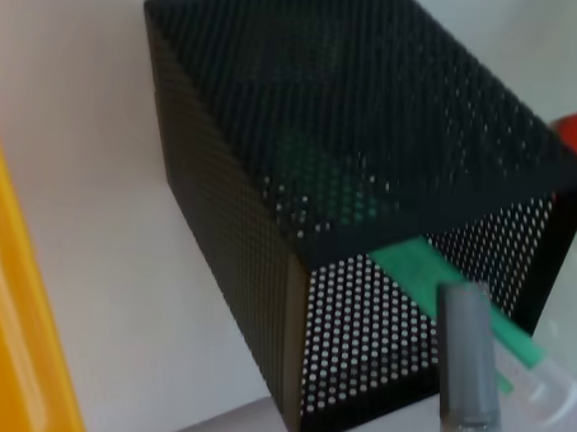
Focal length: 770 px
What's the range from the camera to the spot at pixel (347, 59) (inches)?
Roughly 7.8 in from the viewpoint.
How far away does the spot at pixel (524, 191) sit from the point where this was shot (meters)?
Depth: 0.162 m.
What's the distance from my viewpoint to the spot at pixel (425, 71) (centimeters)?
19.3 cm, roughly.
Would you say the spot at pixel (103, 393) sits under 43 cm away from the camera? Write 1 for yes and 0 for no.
1
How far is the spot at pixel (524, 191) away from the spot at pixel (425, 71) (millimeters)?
I'd say 46 mm.
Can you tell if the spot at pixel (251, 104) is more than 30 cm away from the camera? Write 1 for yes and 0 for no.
0
